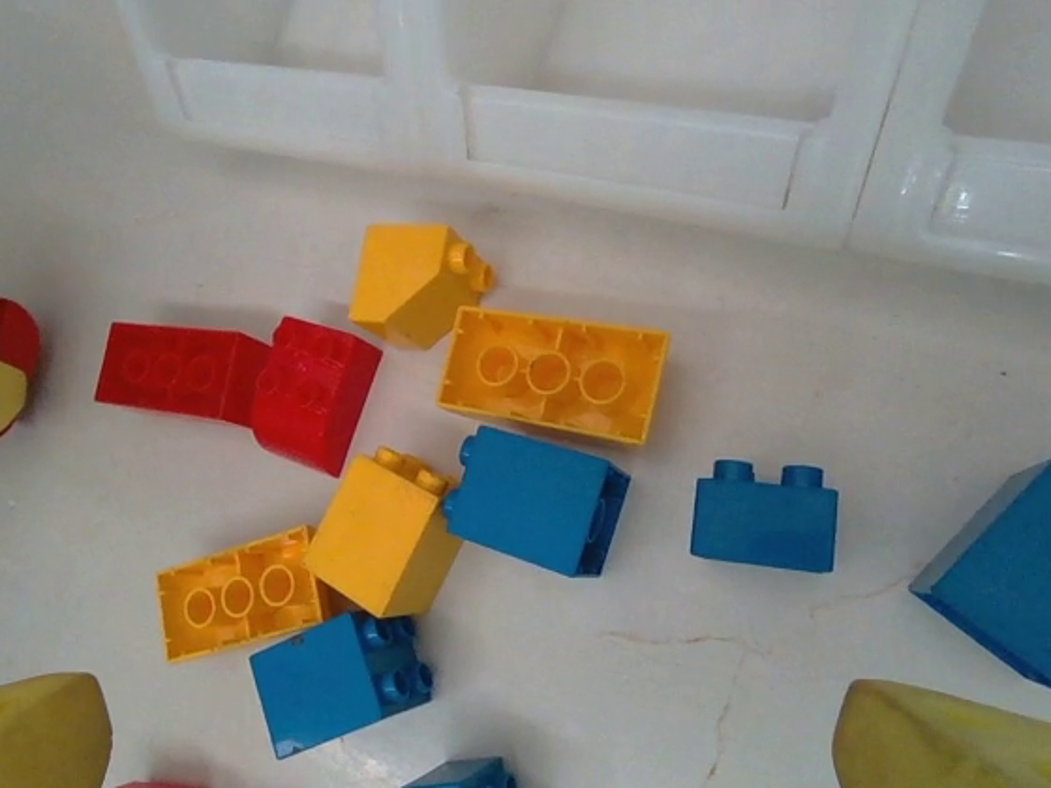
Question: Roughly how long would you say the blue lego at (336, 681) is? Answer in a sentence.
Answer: That's around 2.0 inches.

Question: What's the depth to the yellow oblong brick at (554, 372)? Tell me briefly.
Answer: Estimated at 8.4 inches.

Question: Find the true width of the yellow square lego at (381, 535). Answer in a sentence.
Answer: It's about 1.7 inches across.

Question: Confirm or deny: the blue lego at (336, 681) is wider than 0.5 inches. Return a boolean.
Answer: True

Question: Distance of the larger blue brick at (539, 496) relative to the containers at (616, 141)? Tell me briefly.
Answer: Looks like 3.7 inches.

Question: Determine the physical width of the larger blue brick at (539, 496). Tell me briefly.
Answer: Best guess: 1.3 inches.

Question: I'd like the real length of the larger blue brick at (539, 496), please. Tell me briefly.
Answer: Around 1.8 inches, longest side.

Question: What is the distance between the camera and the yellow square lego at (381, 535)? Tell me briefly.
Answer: Approximately 8.4 inches.

